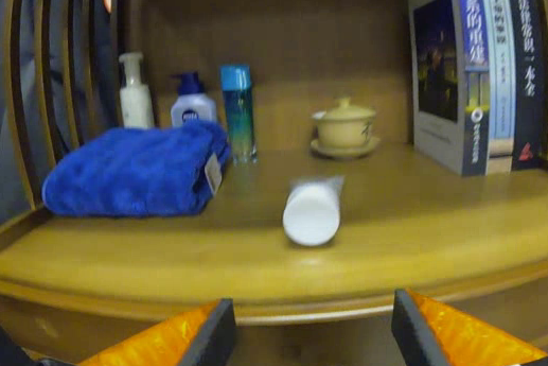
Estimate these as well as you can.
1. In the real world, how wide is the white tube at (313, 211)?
4 centimetres.
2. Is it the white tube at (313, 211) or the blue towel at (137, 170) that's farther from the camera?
The blue towel.
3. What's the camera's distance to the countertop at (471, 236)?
24 centimetres.
